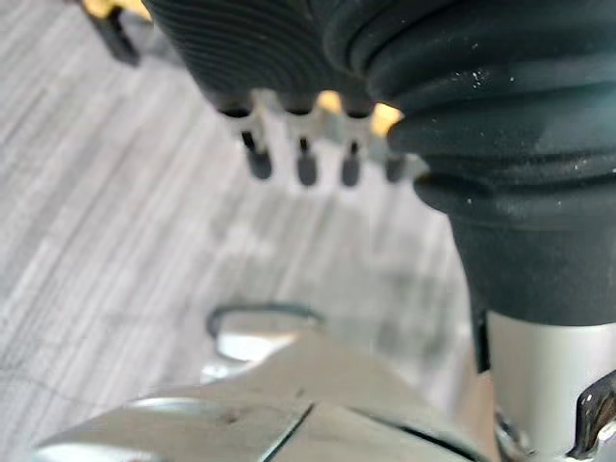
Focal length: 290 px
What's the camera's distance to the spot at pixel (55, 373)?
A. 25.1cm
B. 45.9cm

B. 45.9cm

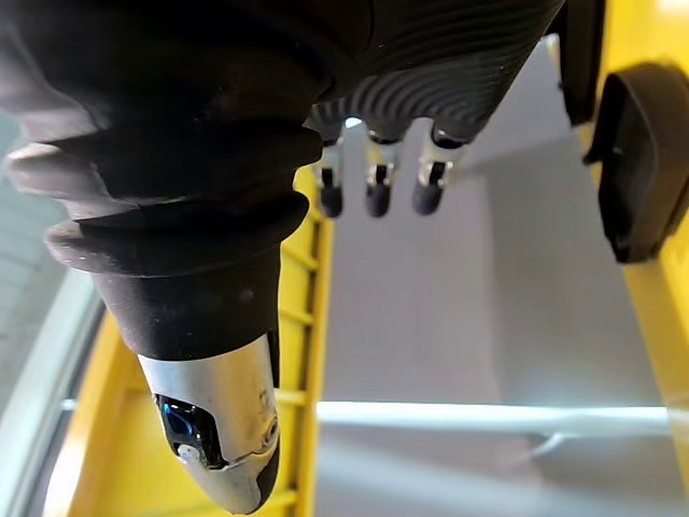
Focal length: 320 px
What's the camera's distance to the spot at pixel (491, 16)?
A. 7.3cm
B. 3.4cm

A. 7.3cm

